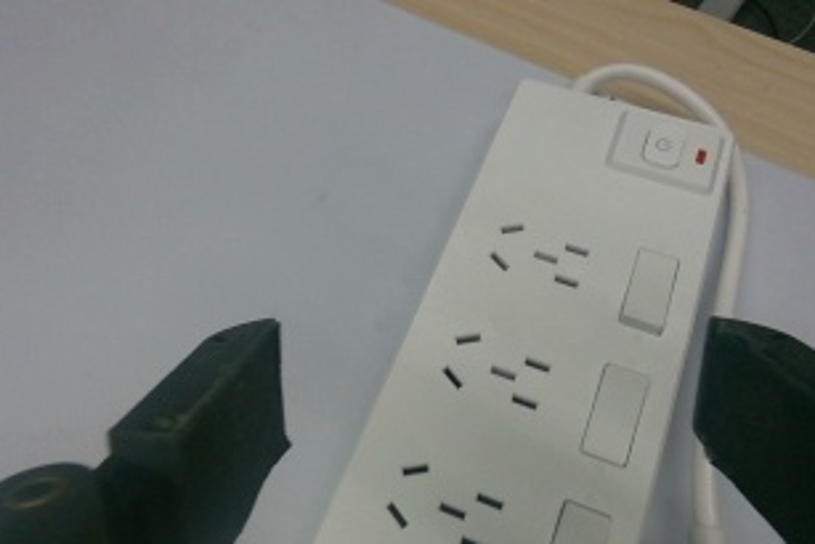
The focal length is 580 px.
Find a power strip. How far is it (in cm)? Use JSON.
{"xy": [479, 537], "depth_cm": 16.0}
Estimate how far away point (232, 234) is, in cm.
23.5
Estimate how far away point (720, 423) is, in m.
0.091
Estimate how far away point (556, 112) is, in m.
0.222
